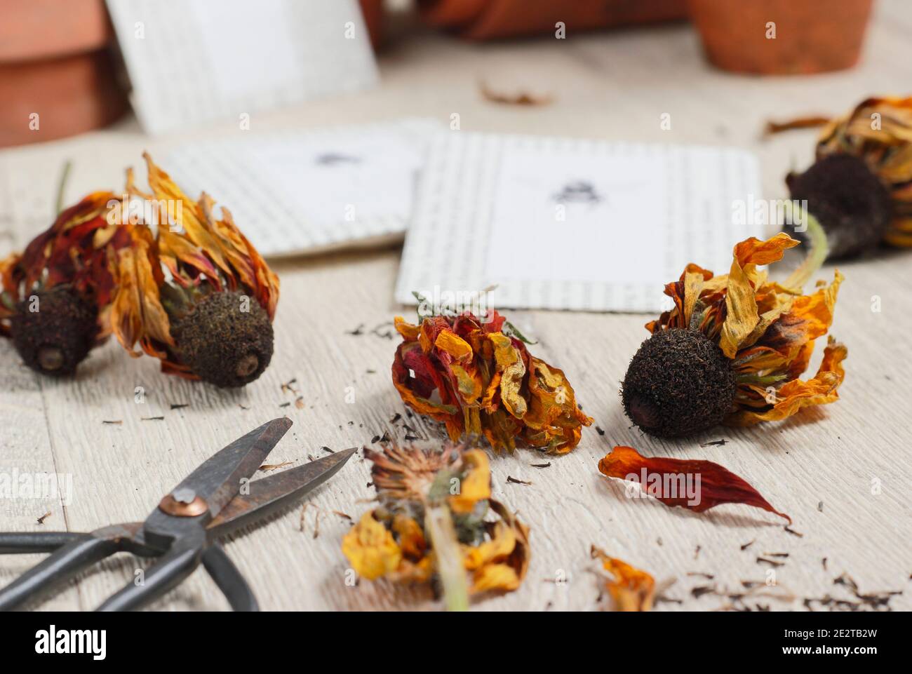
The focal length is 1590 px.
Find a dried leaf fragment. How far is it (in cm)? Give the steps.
Position in the image: (684, 480)
Edges: (600, 461), (790, 517)
Apparent size = √((790 - 600)² + (517 - 461)²) = 198 px
Physical size ≈ 4.5 cm
Depth = focal length · physical size / apparent size = 1590 · 4.5 / 198 = 36.1 cm
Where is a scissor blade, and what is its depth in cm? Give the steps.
Position in the image: (276, 492)
Edges: (206, 531), (356, 449)
Apparent size = √((356 - 206)² + (531 - 449)²) = 171 px
Physical size ≈ 3.8 cm
Depth = focal length · physical size / apparent size = 1590 · 3.8 / 171 = 35.3 cm
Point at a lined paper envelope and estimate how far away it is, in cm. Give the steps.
Position in the image: (571, 219)
Edges: (410, 230), (757, 197)
Apparent size = √((757 - 410)² + (230 - 197)²) = 349 px
Physical size ≈ 10.5 cm
Depth = focal length · physical size / apparent size = 1590 · 10.5 / 349 = 47.8 cm
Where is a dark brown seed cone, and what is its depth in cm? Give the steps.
Position in the image: (678, 384)
Edges: (624, 409), (729, 360)
Apparent size = √((729 - 624)² + (409 - 360)²) = 116 px
Physical size ≈ 2.7 cm
Depth = focal length · physical size / apparent size = 1590 · 2.7 / 116 = 37.0 cm
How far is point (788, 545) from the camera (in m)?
0.35
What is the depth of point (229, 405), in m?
0.40
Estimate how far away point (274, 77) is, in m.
0.60
